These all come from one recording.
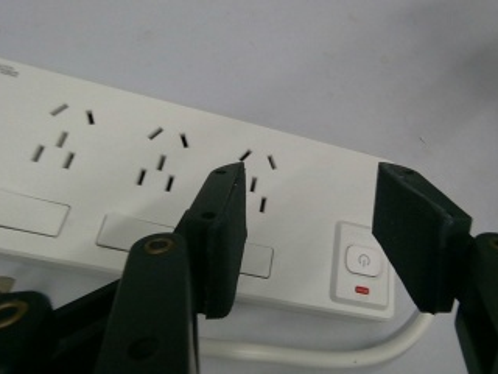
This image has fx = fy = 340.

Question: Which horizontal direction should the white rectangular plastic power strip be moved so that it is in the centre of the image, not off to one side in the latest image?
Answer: Right.

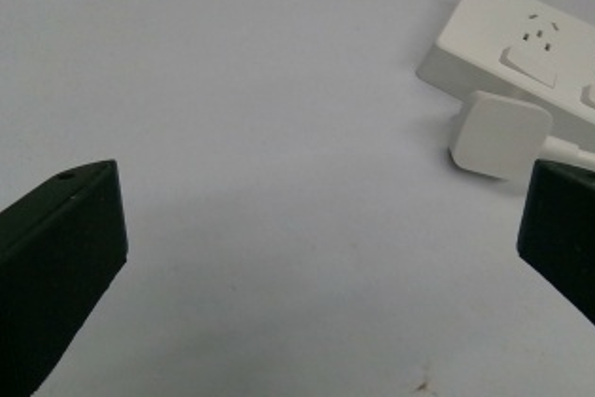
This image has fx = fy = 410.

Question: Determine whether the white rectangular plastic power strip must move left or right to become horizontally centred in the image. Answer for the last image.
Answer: Left.

